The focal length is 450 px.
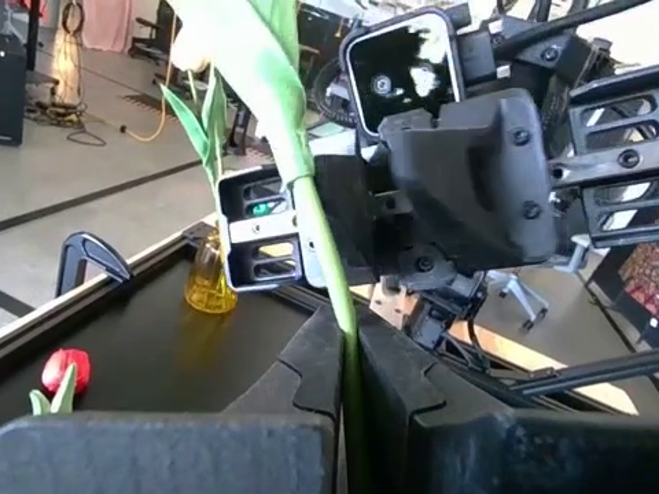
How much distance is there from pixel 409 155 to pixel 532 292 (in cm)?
345.9

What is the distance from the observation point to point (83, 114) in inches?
149.50

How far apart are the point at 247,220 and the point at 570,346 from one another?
10.360 ft

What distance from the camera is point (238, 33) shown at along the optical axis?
0.103m

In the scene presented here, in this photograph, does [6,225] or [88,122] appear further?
[88,122]

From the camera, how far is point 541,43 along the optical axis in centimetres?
21.8

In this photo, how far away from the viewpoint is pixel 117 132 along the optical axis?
12.226 ft

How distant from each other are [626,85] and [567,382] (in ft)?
1.696

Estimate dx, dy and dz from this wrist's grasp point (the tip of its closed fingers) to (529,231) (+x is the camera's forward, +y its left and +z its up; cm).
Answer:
(3.9, -6.1, 2.5)

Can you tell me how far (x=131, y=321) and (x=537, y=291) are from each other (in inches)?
141.98

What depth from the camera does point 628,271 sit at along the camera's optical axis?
135.96 inches

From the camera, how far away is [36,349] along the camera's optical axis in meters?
0.395

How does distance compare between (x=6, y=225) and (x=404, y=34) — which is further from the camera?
(x=6, y=225)

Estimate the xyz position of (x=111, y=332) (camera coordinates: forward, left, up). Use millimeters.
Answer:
(452, 228, -90)

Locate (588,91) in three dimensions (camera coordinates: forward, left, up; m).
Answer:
(0.164, -0.093, 0.056)

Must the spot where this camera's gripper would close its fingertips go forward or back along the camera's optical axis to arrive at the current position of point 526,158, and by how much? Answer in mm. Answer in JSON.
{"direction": "forward", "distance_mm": 39}

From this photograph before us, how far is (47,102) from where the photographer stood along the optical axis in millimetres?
3620

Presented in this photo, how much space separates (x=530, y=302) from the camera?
10.460 feet

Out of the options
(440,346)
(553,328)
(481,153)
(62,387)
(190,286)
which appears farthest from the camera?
(553,328)

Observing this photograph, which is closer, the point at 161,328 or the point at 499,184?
the point at 499,184

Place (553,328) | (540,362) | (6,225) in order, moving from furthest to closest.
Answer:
(553,328)
(6,225)
(540,362)

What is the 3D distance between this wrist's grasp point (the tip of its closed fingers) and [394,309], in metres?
0.575

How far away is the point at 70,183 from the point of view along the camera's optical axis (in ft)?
8.597

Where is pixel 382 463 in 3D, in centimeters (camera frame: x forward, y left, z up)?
(7.6, -0.9, -3.7)

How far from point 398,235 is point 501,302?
3180 mm

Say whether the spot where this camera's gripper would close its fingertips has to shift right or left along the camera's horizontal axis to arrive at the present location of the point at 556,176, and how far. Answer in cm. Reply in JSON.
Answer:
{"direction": "right", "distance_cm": 7.7}

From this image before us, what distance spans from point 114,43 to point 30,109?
2317 mm
